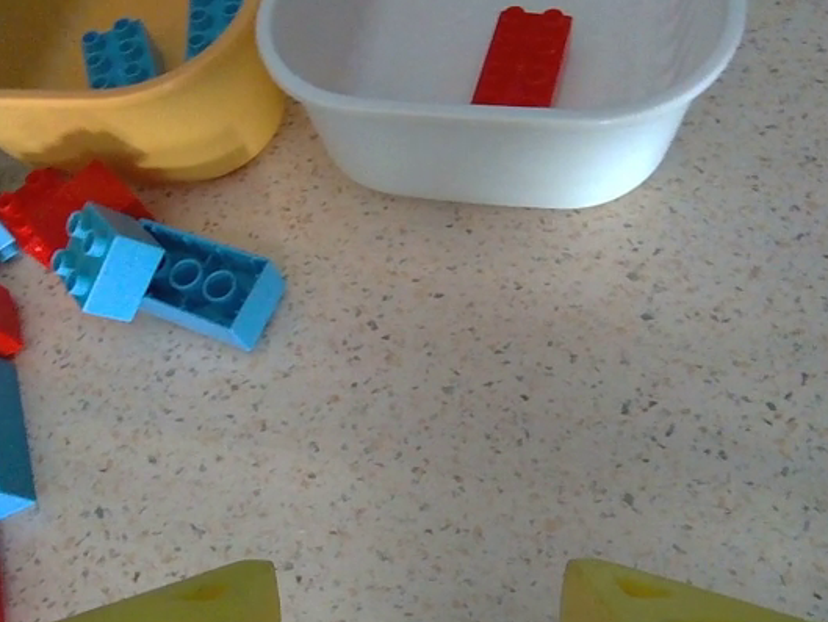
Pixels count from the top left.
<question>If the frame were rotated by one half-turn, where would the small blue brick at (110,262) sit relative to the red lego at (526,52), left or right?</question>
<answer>Right</answer>
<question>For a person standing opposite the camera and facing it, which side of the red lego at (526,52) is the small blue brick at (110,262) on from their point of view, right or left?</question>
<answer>Right</answer>
